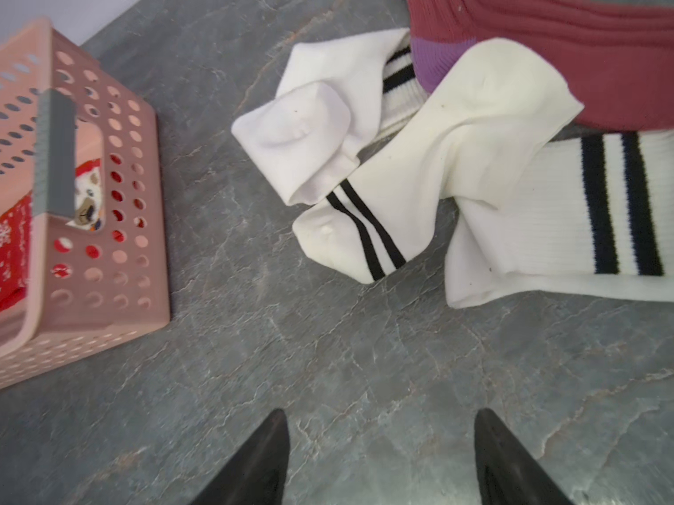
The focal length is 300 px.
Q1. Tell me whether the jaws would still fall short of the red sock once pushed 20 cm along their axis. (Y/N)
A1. N.

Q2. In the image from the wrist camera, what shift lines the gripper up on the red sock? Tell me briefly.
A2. 14.5 cm right and 10.2 cm up in the tool frame.

